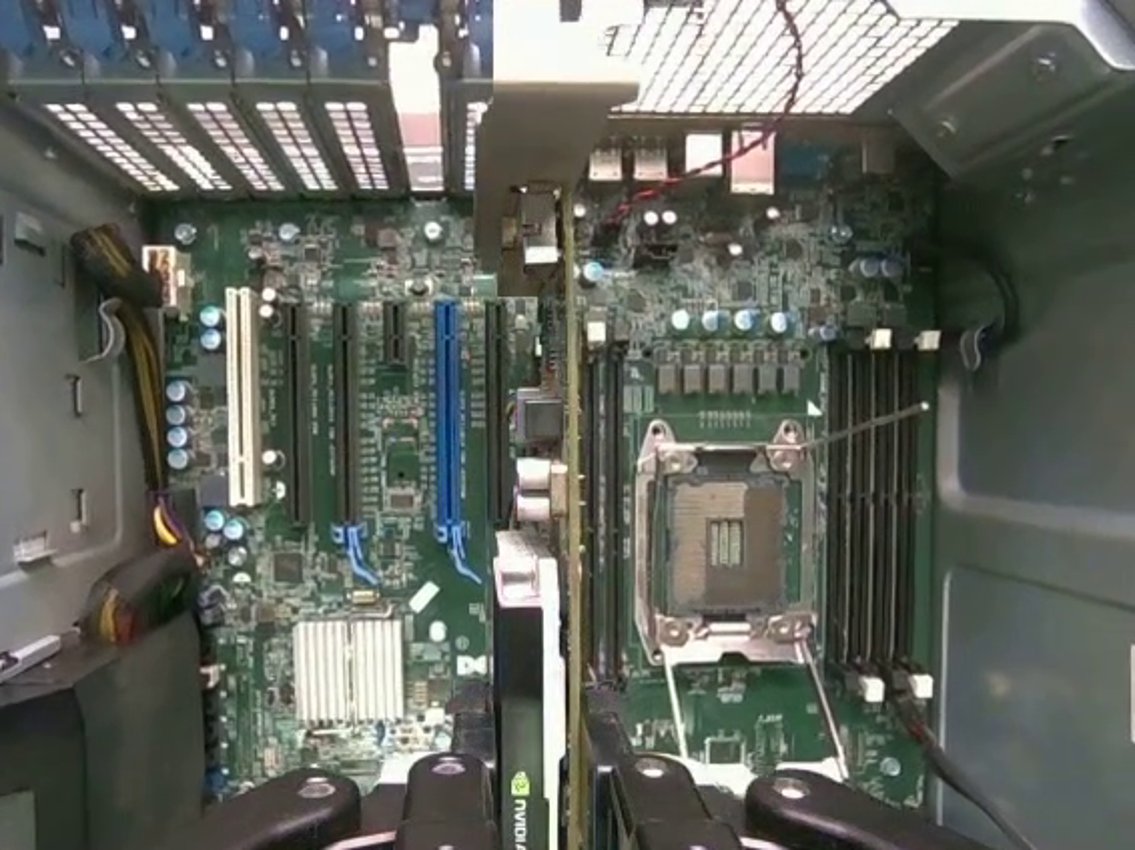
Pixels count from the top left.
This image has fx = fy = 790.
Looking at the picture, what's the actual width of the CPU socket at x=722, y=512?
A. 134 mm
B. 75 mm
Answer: B
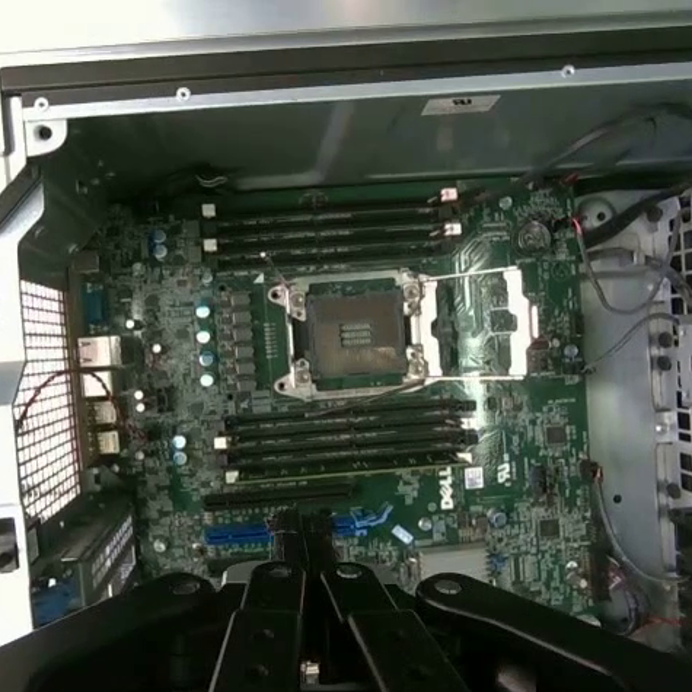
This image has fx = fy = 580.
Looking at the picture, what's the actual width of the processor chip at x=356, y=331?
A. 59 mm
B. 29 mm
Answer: A
